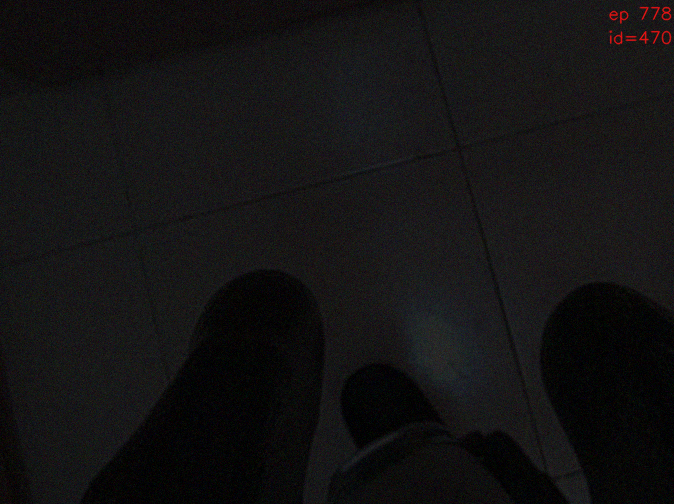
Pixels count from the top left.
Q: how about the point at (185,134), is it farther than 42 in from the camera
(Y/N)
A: N.
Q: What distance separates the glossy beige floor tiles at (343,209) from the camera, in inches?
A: About 26.1 in.
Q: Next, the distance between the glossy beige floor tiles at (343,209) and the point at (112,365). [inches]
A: About 9.6 in.
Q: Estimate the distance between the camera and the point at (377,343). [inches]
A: About 25.7 in.
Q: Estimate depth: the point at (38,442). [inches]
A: About 26.4 in.
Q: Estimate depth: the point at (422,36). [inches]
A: About 26.3 in.
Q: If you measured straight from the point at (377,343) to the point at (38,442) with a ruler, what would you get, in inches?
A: About 12.0 in.
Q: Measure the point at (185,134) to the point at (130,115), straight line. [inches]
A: About 2.1 in.
